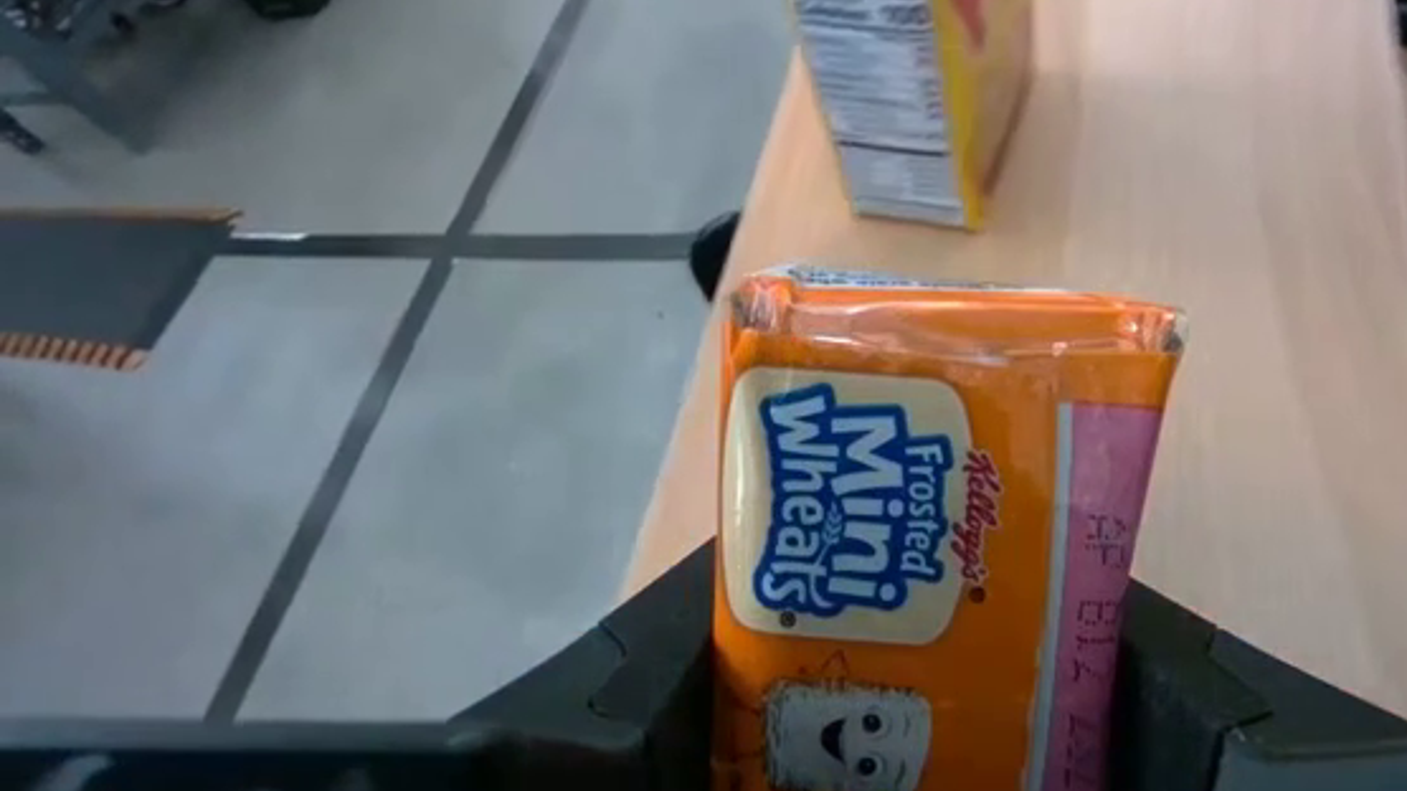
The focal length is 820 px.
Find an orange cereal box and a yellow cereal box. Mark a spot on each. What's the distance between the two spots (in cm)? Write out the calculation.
Orange cereal box: at (944, 404), depth ≈ 6.9 cm
Yellow cereal box: at (916, 21), depth ≈ 18.5 cm
Gap across the image ≈ 9.0 cm
Depth gap = 18.5 - 6.9 = 11.6 cm
Straight-line distance = sqrt(gap across the image^2 + depth gap^2) = sqrt(9.0^2 + 11.6^2) = 14.7 cm
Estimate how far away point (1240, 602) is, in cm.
18.1
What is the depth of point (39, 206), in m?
2.504
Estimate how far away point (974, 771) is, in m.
0.072
